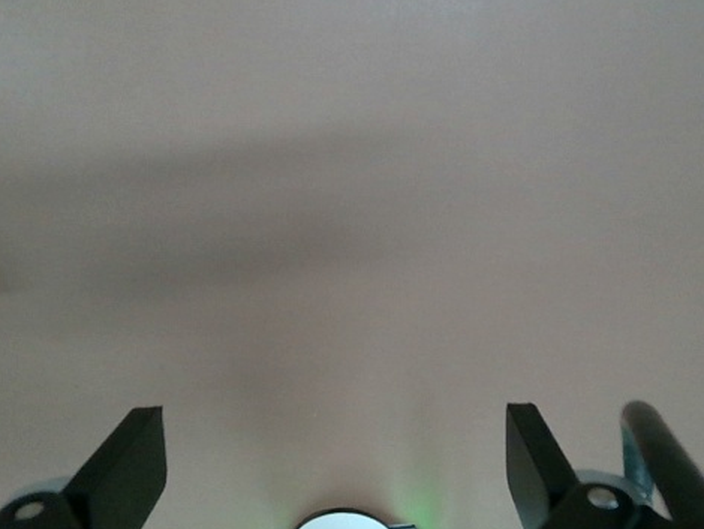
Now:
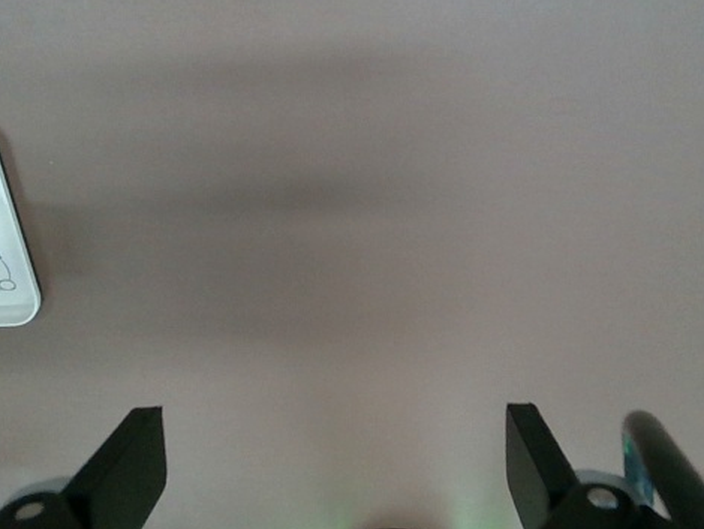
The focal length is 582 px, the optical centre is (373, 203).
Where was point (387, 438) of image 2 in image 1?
[314, 416]
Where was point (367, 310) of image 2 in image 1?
[278, 293]
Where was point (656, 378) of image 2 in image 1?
[545, 324]
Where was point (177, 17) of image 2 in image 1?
[77, 42]
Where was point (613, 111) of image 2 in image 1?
[464, 87]
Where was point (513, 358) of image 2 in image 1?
[416, 322]
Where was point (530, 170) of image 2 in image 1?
[403, 146]
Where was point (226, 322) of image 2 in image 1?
[150, 321]
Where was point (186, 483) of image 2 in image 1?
hidden
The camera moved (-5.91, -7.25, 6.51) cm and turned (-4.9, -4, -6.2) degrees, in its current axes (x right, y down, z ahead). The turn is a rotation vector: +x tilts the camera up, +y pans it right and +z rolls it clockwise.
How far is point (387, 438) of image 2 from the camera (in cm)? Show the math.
In image 1: (314, 416)
Lens distortion: small
With the camera's turn undone = (314, 416) rotated by (4.9, 4, 6.2) degrees = (337, 355)
Disparity in y = 355 - 438 = -83 px
Pixels from centre = 355 - 203 = 152 px
Depth = (focal length * move down - pixels from centre * move ahead) / disparity = (582 * (-7.25) - 152 * 6.51) / (-83) = (-4219.5 - 989.52) / (-83) = -5209.02 / (-83) = 62.8 cm
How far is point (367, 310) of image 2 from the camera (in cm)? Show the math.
In image 1: (278, 293)
Lens distortion: small
With the camera's turn undone = (278, 293) rotated by (4.9, 4, 6.2) degrees = (314, 234)
Disparity in y = 234 - 310 = -76 px
Pixels from centre = 234 - 203 = 31 px
Depth = (focal length * move down - pixels from centre * move ahead) / disparity = (582 * (-7.25) - 31 * 6.51) / (-76) = (-4219.5 - 201.81) / (-76) = -4421.31 / (-76) = 58.2 cm
